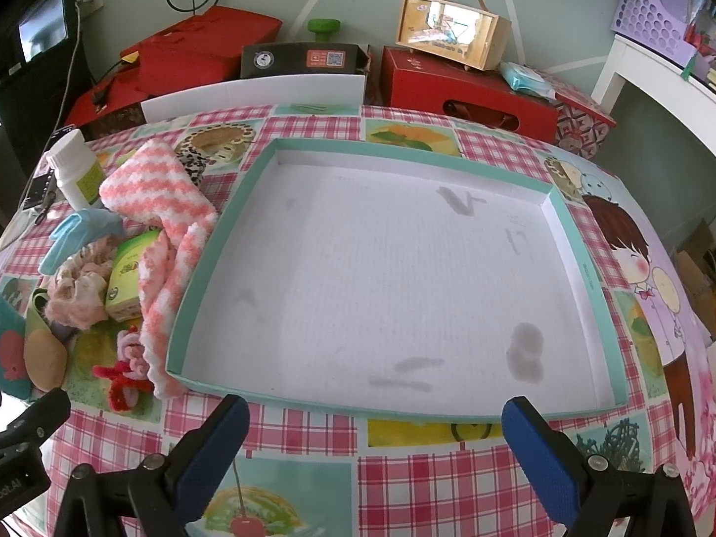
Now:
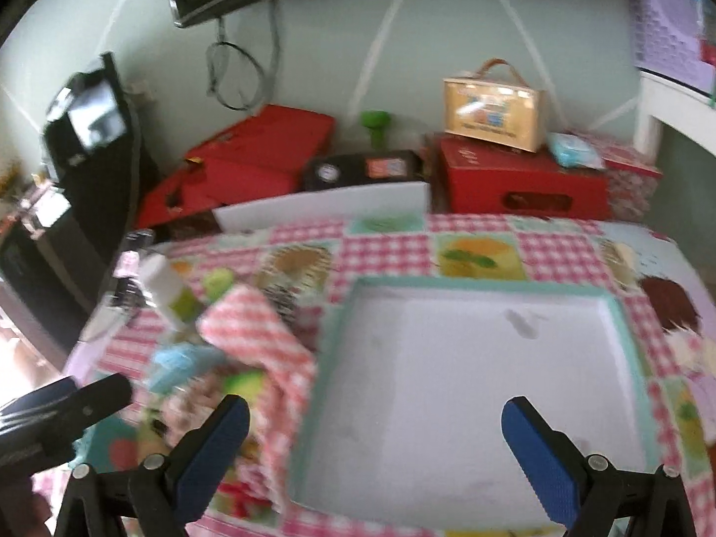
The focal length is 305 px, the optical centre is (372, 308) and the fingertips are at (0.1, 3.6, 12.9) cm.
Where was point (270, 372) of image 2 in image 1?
[164, 225]
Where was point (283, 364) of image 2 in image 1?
[180, 216]
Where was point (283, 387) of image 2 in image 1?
[175, 240]
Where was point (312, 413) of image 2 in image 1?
[203, 267]
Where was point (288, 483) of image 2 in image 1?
[167, 354]
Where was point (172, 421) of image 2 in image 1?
[53, 291]
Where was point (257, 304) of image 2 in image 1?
[163, 156]
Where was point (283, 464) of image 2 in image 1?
[164, 329]
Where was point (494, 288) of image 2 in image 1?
[427, 160]
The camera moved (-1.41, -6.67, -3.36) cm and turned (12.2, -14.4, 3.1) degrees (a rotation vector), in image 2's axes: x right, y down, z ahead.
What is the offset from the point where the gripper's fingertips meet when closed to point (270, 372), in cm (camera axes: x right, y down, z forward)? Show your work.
In image 1: (164, 225)
Lens distortion: too large to triangulate
Depth by eye ≈ 25.5 cm
Right of the camera ≈ -9.1 cm
Down from the camera ≈ 5.7 cm
Offset = (right, down, depth) - fingertips = (-9.1, 5.7, 25.5) - (0.1, 3.6, 12.9) = (-9.2, 2.1, 12.6) cm
If I closed now, would that point be between the fingertips? no
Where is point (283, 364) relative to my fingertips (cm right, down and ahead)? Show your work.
In image 1: (180, 216)
Lens distortion: too large to triangulate
Depth by eye ≈ 25.4 cm
Right of the camera ≈ -7.8 cm
Down from the camera ≈ 4.9 cm
Offset = (right, down, depth) - fingertips = (-7.8, 4.9, 25.4) - (0.1, 3.6, 12.9) = (-7.9, 1.3, 12.5) cm
If I closed now, would that point be between the fingertips? no
